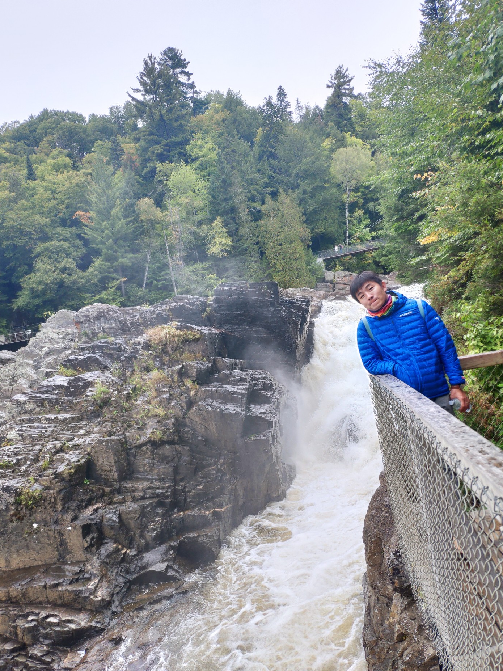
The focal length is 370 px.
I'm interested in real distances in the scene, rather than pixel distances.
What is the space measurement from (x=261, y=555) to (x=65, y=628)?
12.8 feet

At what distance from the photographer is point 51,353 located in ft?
49.6

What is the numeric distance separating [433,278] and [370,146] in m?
31.9

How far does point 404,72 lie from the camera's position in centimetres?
1387

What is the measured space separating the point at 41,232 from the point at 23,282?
13.8 feet

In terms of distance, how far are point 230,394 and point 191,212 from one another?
69.7 ft

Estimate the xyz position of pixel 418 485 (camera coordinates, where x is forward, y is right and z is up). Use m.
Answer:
(2.25, 1.02, -0.91)

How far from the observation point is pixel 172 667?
5.76 m

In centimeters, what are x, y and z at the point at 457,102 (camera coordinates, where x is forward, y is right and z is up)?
(787, 432, 489)

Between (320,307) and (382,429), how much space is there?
16.6m

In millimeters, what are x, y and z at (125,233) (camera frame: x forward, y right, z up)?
(27837, -9277, 7476)

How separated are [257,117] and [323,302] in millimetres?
25006

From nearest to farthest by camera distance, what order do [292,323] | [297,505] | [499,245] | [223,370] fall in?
[499,245] → [297,505] → [223,370] → [292,323]

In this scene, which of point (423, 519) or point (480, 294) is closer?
point (423, 519)

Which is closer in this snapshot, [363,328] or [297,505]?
[363,328]

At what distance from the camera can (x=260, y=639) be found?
19.5 ft

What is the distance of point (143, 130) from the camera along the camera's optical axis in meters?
37.6

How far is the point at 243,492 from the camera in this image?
9.98 metres

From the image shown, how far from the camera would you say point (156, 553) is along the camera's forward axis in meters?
8.15

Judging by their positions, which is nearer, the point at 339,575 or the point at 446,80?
the point at 339,575

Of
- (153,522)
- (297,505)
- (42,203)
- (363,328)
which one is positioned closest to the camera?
(363,328)

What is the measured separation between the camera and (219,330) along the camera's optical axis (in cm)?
1412

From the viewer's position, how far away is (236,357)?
46.9 feet
